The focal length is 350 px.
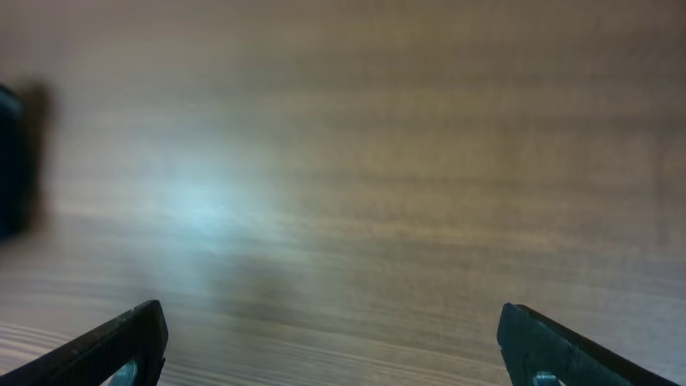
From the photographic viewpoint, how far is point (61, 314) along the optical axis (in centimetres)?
34.9

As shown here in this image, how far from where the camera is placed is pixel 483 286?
268mm

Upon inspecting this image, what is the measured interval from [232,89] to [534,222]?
333mm

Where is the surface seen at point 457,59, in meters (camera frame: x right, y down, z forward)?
(0.115, -0.130, 0.339)

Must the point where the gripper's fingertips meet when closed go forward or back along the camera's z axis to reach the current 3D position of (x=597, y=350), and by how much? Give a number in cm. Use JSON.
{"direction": "back", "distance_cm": 2.9}

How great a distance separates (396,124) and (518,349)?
26.5 cm

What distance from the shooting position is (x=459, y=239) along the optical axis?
0.930 ft

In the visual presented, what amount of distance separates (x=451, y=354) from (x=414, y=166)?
155mm

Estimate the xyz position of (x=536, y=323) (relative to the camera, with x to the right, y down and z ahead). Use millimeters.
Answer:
(45, 30, 79)

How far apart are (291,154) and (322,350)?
0.181 meters

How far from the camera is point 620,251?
0.835 ft

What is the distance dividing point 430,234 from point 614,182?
0.486 ft

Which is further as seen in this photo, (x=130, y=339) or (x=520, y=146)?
(x=520, y=146)

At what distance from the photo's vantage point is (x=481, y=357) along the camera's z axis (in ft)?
0.828

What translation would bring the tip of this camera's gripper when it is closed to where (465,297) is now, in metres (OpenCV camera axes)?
(0.098, 0.047, 0.173)

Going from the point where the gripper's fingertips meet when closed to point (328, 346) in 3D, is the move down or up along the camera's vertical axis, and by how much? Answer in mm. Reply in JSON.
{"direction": "down", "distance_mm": 90}

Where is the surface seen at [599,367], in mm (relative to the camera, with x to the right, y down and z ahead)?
(46, 31, 61)

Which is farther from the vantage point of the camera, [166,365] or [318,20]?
[318,20]

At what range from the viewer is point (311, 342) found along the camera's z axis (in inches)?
11.17

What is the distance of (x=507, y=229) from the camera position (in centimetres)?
27.8

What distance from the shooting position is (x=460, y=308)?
0.875 ft

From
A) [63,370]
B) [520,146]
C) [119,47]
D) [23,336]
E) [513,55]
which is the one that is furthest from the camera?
[119,47]

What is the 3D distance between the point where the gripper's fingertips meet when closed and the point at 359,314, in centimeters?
19.9

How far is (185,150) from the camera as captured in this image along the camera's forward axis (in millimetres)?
381

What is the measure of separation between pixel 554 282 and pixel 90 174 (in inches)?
19.05

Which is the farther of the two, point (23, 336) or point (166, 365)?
point (23, 336)

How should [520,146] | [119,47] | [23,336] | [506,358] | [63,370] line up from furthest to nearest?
[119,47], [23,336], [520,146], [506,358], [63,370]
